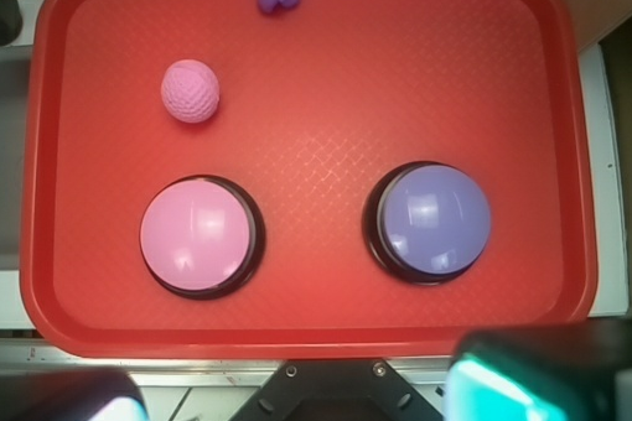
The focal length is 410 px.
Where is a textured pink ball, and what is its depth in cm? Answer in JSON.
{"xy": [192, 92], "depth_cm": 27.9}
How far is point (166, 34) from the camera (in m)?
0.307
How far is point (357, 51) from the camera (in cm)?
30.9
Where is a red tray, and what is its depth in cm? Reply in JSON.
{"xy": [545, 130], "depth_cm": 30.7}
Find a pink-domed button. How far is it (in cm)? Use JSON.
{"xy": [200, 235], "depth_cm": 26.6}
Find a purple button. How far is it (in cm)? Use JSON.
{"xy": [433, 218], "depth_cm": 27.0}
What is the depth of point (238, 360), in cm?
29.1
